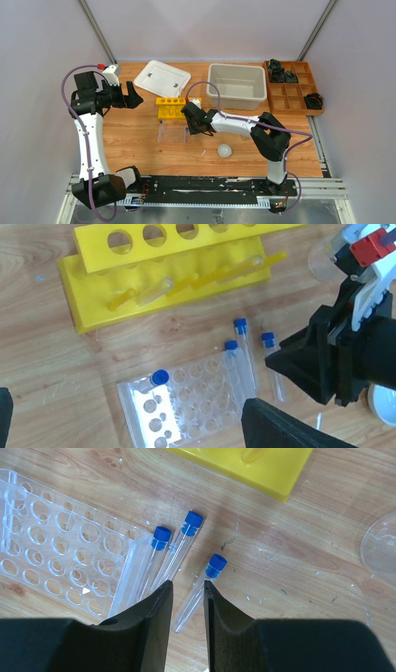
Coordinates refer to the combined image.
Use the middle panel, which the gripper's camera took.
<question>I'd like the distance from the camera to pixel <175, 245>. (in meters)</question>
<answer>0.353 meters</answer>
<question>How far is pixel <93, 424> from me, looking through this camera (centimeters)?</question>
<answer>39.2 centimeters</answer>
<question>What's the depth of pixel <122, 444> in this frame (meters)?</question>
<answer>0.403 meters</answer>
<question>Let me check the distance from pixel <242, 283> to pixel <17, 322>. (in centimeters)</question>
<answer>24.9 centimeters</answer>
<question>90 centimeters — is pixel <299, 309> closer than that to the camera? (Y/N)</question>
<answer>Y</answer>
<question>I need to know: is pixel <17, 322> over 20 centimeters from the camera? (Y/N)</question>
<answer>Y</answer>
